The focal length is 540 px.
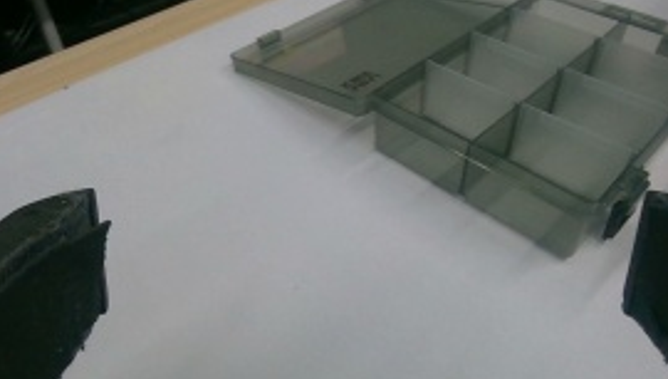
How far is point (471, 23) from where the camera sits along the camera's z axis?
16.99 inches

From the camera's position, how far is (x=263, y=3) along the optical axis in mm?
484

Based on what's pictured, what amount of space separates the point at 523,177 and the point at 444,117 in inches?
3.73

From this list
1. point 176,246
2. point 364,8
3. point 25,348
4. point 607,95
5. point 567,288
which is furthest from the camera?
point 364,8

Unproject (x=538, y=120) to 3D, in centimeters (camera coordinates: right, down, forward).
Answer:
(10.9, -3.7, 29.1)

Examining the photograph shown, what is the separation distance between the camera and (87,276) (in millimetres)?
78

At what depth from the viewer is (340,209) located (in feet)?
0.978

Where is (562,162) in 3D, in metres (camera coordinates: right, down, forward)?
(0.124, -0.015, 0.294)

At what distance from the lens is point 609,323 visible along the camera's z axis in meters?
0.247

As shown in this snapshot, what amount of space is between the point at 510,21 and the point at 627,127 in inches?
4.59

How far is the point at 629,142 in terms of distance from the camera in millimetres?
313

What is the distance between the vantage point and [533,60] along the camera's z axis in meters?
0.329

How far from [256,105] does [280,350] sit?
0.185 meters

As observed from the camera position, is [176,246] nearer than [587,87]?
Yes

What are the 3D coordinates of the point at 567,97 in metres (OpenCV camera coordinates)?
(0.140, -0.055, 0.325)

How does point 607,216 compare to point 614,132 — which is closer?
point 607,216

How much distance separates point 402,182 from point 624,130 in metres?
0.131

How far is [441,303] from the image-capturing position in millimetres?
255

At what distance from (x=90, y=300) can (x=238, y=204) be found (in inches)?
8.75

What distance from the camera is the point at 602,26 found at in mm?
381

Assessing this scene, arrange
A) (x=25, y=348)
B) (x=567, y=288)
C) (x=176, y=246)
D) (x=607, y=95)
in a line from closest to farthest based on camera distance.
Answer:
(x=25, y=348), (x=567, y=288), (x=176, y=246), (x=607, y=95)

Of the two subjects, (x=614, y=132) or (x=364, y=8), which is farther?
(x=364, y=8)

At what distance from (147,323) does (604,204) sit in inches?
8.54
